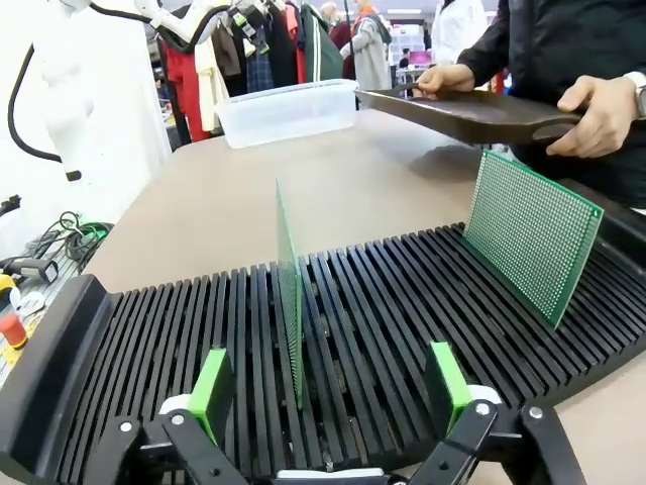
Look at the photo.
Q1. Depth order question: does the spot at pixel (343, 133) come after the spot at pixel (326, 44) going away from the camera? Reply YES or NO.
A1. NO

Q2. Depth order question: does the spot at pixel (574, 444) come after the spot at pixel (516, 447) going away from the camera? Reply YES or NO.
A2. YES

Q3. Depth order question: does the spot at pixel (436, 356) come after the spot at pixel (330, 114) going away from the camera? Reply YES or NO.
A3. NO

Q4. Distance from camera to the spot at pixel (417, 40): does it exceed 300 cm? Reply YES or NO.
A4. YES

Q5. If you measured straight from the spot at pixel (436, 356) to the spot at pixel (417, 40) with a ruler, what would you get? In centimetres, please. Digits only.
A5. 856.8

